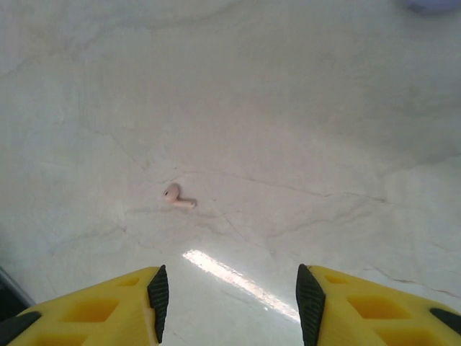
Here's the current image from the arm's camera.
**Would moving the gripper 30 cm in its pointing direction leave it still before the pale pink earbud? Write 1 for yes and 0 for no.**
0

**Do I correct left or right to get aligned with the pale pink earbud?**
left

